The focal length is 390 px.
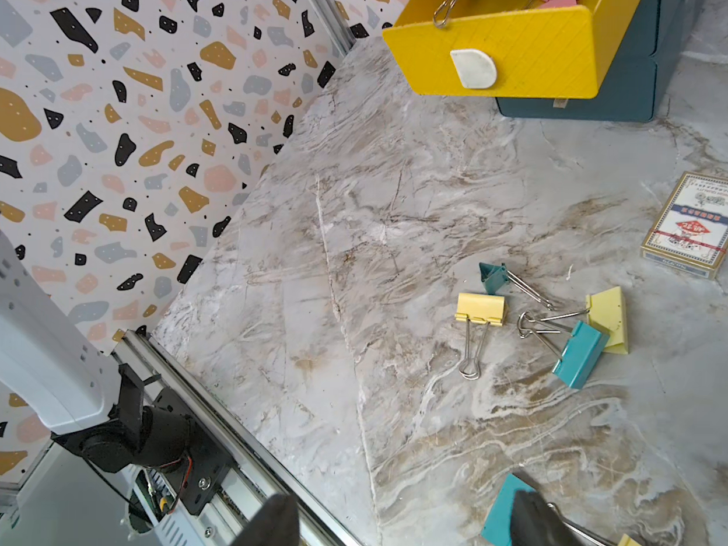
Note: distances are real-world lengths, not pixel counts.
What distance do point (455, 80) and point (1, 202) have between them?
2.190ft

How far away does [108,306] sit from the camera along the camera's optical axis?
2.455 feet

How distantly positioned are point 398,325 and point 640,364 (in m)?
0.24

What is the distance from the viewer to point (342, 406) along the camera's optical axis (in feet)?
1.45

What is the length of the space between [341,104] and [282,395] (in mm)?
528

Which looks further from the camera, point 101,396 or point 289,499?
point 101,396

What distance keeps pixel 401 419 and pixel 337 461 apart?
0.269 feet

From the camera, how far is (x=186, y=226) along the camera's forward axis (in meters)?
0.80

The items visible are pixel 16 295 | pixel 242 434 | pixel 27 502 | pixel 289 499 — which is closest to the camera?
pixel 289 499

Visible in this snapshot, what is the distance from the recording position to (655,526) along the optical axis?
0.823 feet

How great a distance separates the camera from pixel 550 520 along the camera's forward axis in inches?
2.97

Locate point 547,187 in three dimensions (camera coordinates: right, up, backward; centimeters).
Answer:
(21.5, 9.2, -43.8)

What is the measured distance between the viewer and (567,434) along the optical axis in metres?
0.31

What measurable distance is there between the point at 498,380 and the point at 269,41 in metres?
0.77

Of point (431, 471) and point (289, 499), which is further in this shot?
point (431, 471)

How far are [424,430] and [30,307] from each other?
0.36 m

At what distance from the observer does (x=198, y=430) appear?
531mm

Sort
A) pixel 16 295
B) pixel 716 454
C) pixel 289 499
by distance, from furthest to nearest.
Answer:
pixel 16 295, pixel 716 454, pixel 289 499

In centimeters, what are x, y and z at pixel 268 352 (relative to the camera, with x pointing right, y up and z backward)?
(-12.8, -10.2, -55.0)

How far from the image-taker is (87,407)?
0.41m

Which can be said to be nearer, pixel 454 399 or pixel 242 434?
pixel 454 399

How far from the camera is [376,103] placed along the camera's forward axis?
0.72 metres

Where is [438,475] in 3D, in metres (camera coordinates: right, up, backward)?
(0.070, -0.174, -0.349)
